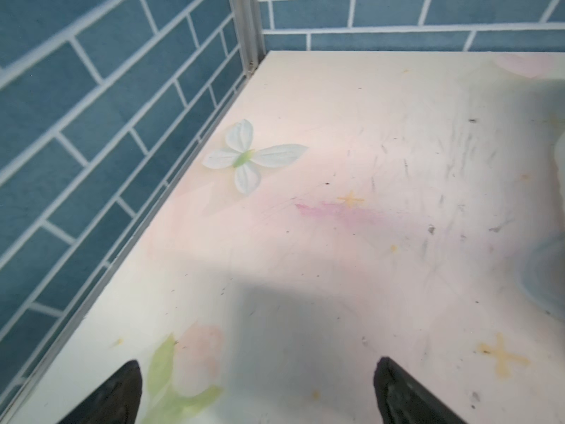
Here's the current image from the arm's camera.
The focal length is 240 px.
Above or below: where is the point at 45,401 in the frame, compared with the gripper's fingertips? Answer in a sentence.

The point at 45,401 appears below the gripper's fingertips in the frame.

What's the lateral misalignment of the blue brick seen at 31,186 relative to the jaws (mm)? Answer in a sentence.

I need to move sideways to line up with the blue brick seen at 31,186, and the move is 186 millimetres to the left.

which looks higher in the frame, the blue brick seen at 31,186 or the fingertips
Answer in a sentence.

In the frame, the blue brick seen at 31,186 appears higher than the fingertips.

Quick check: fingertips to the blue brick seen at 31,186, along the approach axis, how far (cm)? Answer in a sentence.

Along the tool axis, the blue brick seen at 31,186 sits beyond the tool tip by 13.2 centimetres.

